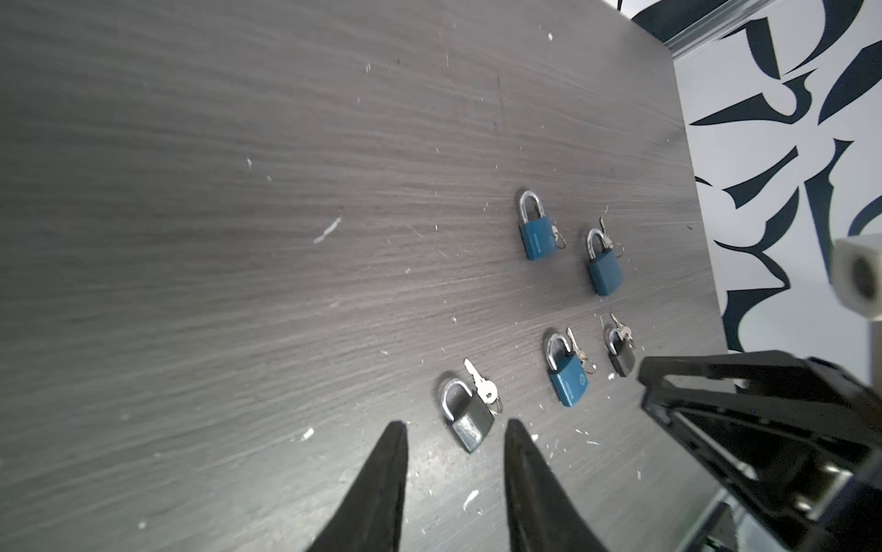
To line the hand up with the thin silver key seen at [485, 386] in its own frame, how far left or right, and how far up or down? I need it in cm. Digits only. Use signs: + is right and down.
(+3.0, +11.2)
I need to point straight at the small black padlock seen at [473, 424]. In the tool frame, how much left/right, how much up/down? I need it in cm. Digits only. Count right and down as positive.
(+1.8, +12.0)
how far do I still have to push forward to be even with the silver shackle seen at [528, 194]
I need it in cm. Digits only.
24.4
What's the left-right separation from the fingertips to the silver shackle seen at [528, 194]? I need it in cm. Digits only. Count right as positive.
+8.1
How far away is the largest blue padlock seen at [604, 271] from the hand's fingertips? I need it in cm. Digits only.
31.5
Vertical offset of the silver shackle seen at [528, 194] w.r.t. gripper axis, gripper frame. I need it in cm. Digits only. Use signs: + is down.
-0.7
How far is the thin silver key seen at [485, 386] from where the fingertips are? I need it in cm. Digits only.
17.1
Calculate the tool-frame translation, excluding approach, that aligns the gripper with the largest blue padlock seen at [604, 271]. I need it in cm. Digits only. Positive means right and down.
(+17.8, +7.7)
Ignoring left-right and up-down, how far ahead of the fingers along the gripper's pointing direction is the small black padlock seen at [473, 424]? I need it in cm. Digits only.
9.8
